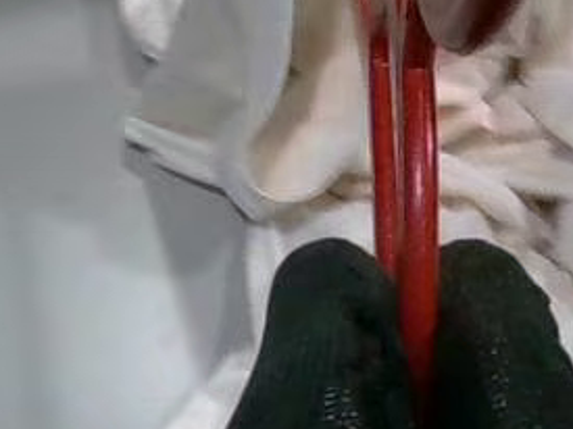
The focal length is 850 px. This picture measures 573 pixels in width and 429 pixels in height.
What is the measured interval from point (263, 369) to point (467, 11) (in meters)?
0.034

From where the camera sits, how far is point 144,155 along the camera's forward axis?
0.340m

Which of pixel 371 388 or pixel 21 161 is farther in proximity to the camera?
pixel 21 161

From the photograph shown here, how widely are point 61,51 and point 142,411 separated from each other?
0.204 metres

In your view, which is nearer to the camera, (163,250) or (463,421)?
(463,421)

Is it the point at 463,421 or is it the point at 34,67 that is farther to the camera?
the point at 34,67

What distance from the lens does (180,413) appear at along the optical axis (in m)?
0.244

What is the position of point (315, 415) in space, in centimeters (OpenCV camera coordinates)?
(0.2, 1.5, 6.4)

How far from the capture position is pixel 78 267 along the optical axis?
0.963 feet

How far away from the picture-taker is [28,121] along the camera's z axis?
35.3cm

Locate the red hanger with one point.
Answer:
(396, 117)

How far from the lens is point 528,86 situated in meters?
0.298

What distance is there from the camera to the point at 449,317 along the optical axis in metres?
0.077

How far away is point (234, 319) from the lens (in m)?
0.279

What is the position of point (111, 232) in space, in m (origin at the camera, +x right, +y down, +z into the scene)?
(-0.063, 0.007, 0.307)

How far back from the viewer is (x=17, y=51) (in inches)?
15.43

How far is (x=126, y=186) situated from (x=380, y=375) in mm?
266

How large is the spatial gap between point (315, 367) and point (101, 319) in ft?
0.719
